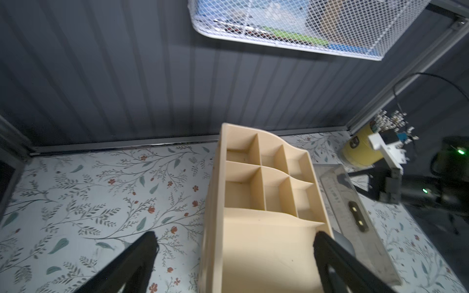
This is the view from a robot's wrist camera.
Q: Where does the beige organizer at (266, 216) sit, left or right, with respect to the gripper?
A: right
Q: What forward distance along the gripper's axis separates the fingertips from the beige organizer (centimeters)?
A: 7.2
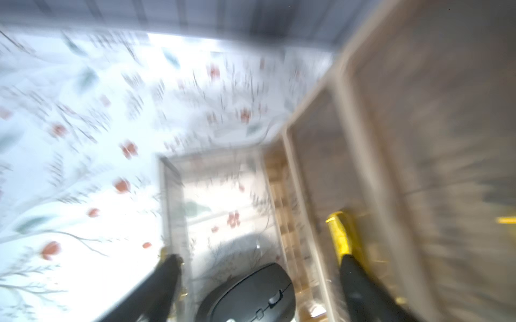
Q: What forward distance along the gripper's axis separates the fingertips from the black mouse (centimeters)?
A: 3.3
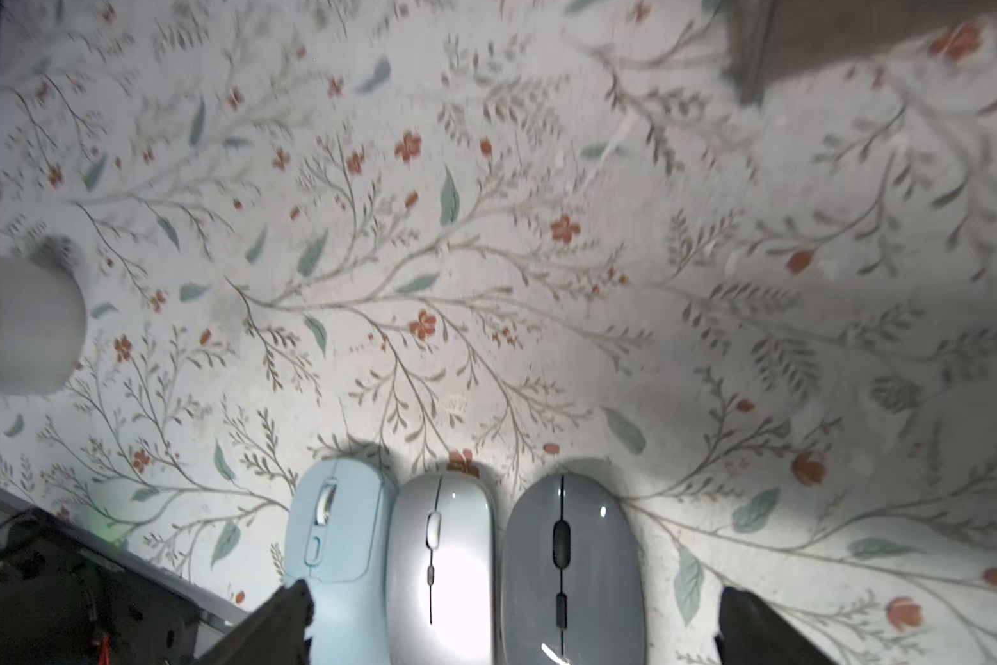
Q: What forward distance along the gripper's axis separates the fingertips from the dark grey mouse (centimeters)?
A: 5.6
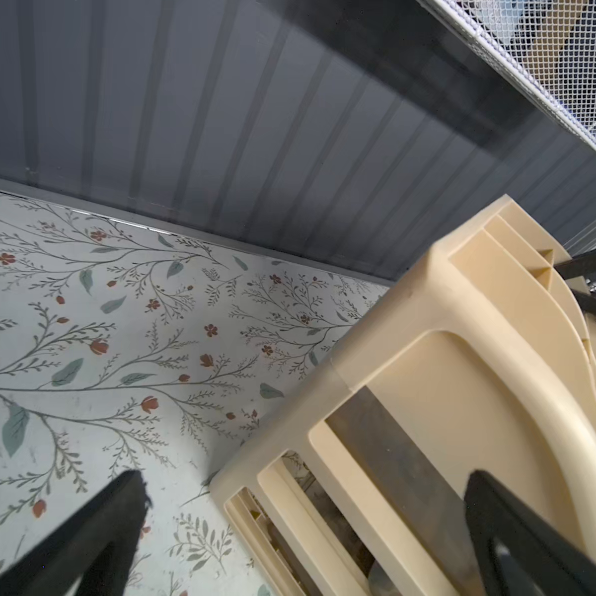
Q: What forward distance along the gripper's axis separates the fingertips from the beige organizer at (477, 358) (centimeters)?
A: 5.1
